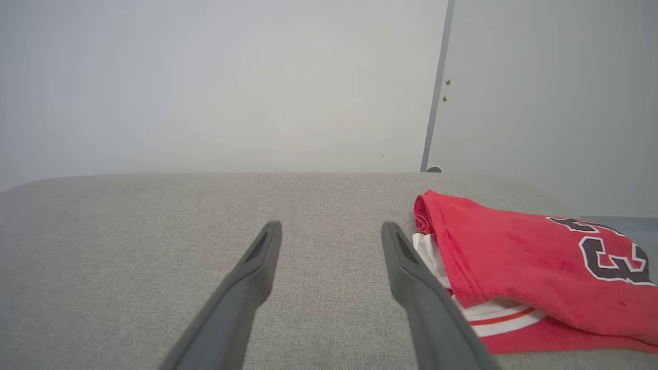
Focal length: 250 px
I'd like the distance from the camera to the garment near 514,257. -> 22.0 cm
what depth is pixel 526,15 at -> 55.0 cm
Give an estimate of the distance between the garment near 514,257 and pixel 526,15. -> 62.5 cm
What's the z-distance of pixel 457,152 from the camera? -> 72.7 cm
